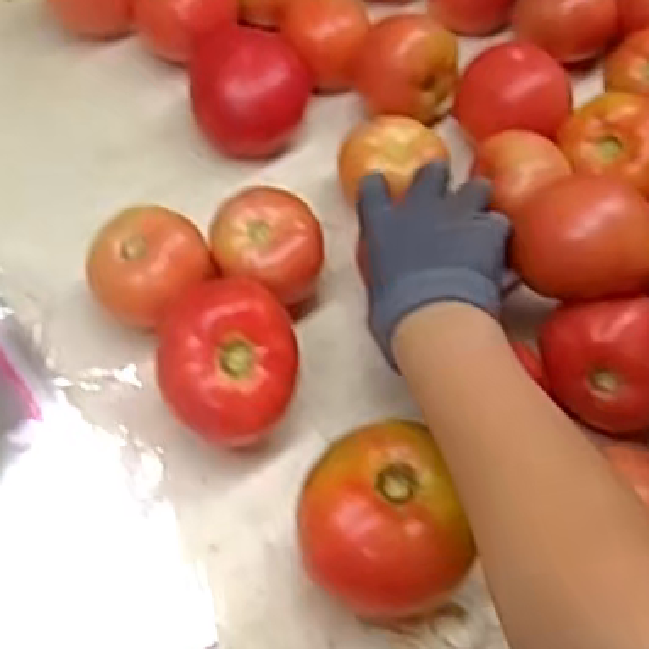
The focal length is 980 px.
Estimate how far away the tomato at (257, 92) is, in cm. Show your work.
Opposite edges: (250, 27), (250, 160)
True span ≈ 9.8 cm
Apparent span = 160 - 27 = 133 px
Distance from the camera = focal length * true span / apparent span = 980 * 9.8 / 133 = 72.2 cm
